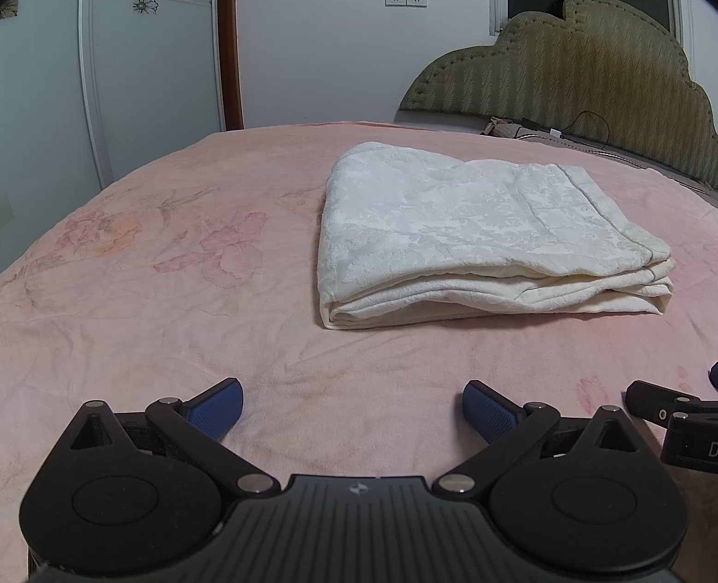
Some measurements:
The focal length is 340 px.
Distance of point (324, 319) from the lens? 7 inches
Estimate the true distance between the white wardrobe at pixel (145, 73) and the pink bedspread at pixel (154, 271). 42 inches
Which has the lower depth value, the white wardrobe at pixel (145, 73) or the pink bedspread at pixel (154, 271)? the pink bedspread
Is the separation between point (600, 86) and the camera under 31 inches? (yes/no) no
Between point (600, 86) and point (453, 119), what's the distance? 30 inches
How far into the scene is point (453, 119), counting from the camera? 51 inches
